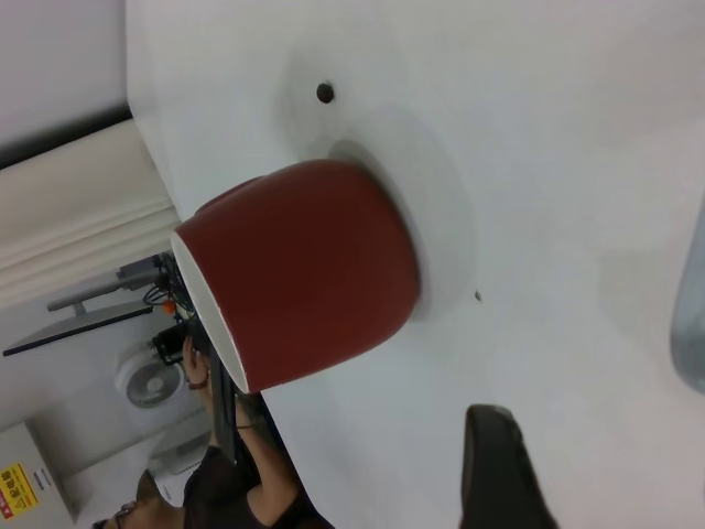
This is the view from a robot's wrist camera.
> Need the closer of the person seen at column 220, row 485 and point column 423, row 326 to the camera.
Point column 423, row 326.
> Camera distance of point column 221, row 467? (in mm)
Roughly 2233 mm.
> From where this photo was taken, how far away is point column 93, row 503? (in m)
Roughly 3.247 m.
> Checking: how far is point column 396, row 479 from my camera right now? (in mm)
Roughly 479 mm.
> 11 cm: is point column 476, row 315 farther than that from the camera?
Yes.
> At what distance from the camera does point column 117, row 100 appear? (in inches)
Roughly 33.9 in.
